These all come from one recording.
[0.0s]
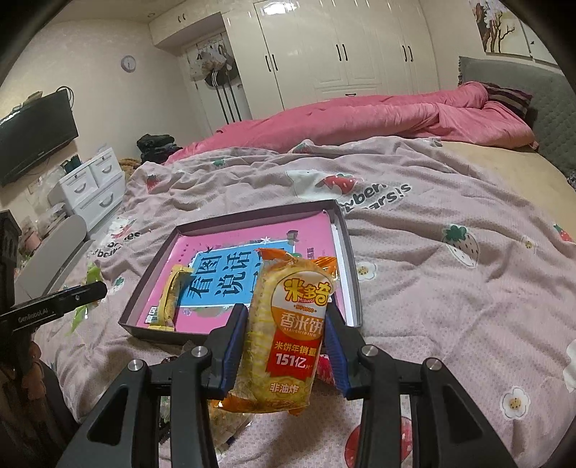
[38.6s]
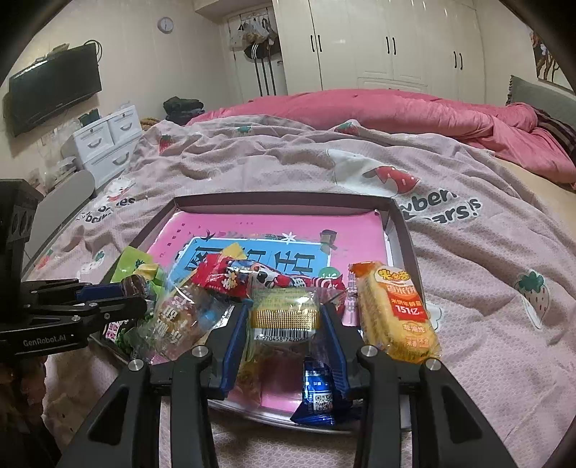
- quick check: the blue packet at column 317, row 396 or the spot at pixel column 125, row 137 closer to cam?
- the blue packet at column 317, row 396
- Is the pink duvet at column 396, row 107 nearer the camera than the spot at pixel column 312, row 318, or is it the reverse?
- the spot at pixel column 312, row 318
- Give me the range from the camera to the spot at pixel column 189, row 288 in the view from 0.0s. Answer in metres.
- 0.295 m
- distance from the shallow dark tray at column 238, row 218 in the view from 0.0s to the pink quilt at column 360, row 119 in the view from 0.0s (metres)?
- 0.582 m
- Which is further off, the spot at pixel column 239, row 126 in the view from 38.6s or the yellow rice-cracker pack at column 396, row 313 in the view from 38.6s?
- the spot at pixel column 239, row 126 in the view from 38.6s
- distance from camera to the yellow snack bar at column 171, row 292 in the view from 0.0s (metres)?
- 0.263 m
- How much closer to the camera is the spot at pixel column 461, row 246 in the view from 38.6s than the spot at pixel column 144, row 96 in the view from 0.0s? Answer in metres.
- 1.478 m
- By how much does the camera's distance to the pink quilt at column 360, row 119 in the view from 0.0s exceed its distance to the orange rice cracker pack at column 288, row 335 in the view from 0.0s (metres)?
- 0.533 m
